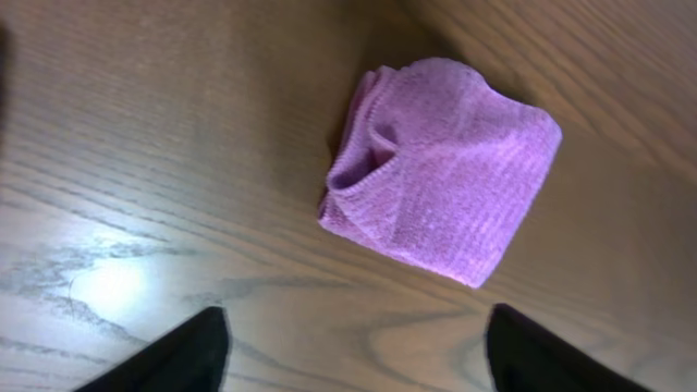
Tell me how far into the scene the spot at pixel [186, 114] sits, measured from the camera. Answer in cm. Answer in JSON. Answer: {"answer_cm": 20.5}
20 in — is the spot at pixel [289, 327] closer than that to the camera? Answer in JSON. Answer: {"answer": true}
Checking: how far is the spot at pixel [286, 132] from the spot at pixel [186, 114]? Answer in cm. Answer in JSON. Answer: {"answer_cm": 5.9}
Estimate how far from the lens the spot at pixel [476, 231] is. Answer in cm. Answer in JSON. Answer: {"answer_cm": 24.5}
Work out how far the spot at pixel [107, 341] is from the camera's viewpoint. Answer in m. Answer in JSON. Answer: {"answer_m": 0.210}
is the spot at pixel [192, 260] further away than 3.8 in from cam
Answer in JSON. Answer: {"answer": true}
